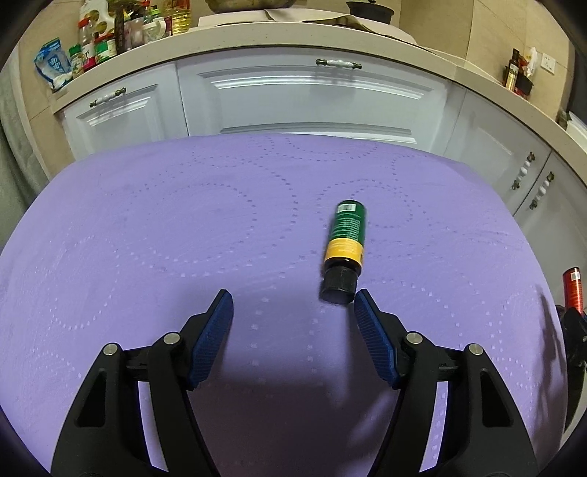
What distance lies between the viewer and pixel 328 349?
0.112 meters

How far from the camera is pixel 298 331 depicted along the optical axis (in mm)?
119

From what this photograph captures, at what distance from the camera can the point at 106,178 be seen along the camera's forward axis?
0.213 m

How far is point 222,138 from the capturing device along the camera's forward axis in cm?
26.3

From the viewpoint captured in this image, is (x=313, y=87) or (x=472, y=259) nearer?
(x=472, y=259)

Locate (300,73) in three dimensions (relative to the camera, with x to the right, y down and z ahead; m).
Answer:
(0.014, -0.404, 0.452)

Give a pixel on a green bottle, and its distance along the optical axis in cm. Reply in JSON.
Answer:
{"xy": [345, 242], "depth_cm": 13.5}

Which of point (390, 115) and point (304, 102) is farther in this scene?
point (390, 115)

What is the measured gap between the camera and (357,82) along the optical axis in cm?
48.5

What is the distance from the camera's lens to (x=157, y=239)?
6.12 inches

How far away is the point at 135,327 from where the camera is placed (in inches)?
4.31

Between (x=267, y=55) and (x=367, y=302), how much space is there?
552 mm

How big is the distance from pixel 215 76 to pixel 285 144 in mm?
366

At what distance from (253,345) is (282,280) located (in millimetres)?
45

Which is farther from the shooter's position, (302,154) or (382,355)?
(302,154)

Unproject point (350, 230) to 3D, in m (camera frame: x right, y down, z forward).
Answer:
(0.035, -0.004, 0.141)

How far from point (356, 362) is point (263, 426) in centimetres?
6.0

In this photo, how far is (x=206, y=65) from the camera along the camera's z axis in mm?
387
